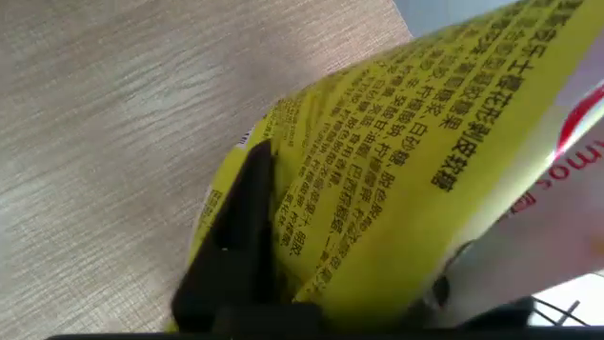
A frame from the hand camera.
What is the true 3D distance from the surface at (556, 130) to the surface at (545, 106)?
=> About 0.2 in
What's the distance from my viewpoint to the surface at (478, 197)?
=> About 2.3 in
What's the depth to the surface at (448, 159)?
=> About 2.4 in
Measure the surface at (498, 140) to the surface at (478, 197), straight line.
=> About 0.4 in
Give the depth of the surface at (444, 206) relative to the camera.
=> About 2.3 in
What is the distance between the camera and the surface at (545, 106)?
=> About 2.1 in
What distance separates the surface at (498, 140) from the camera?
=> About 2.2 in
